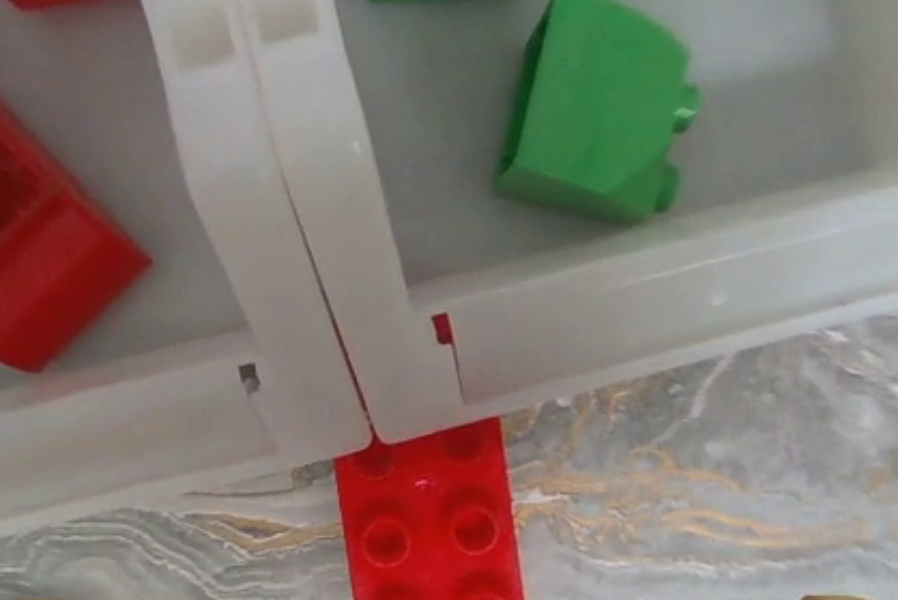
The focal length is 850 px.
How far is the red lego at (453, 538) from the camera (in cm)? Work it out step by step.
Actual size: about 3.1 cm
Edges: (346, 554), (514, 530)
Size in the image = sqrt((514 - 346)^2 + (554 - 530)^2) = 170 px
Distance = focal length * actual size / size in the image = 850 * 3.1 / 170 = 15.5 cm
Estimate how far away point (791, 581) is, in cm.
17.6
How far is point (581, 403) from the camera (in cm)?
17.4
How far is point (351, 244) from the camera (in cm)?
10.4
